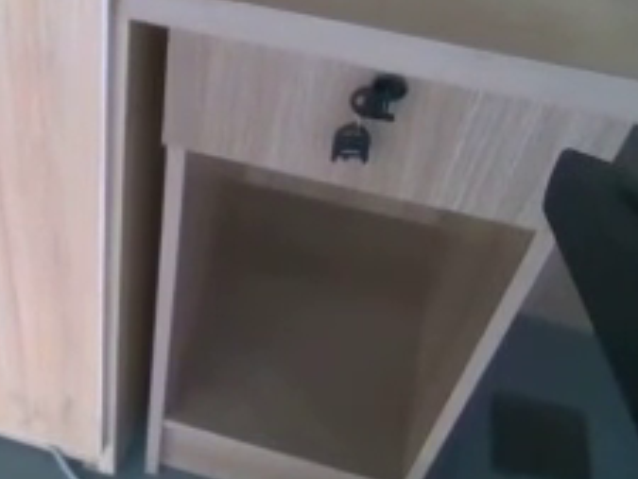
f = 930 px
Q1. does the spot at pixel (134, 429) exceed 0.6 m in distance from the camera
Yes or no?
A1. yes

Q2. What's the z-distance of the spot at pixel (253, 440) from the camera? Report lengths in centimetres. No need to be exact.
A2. 93 cm

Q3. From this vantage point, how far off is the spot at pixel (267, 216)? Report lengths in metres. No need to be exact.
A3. 1.10 m

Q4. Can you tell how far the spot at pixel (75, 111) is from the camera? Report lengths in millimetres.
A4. 598 mm

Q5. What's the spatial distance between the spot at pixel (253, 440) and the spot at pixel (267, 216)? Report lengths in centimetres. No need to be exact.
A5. 28 cm

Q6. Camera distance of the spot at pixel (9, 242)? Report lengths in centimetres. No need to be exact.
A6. 70 cm

